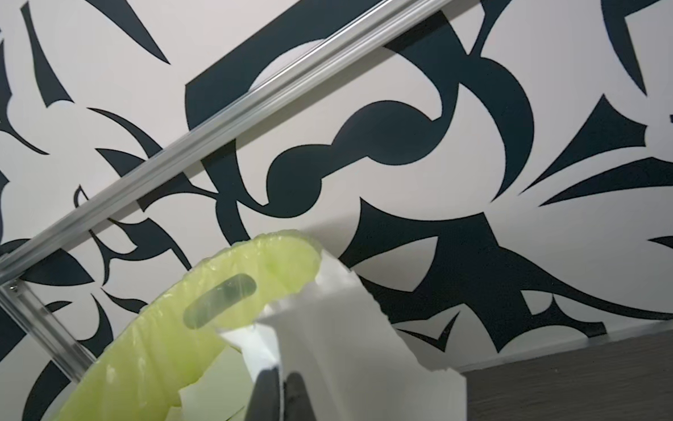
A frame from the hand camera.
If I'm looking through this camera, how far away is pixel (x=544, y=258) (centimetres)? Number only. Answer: 46
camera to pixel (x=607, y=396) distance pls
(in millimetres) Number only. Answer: 445
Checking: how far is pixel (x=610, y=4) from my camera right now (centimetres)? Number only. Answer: 33
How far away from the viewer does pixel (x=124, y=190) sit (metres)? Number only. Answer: 0.48
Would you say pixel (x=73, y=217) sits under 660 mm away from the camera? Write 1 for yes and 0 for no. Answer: 1
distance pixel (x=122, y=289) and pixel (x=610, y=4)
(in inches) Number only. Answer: 28
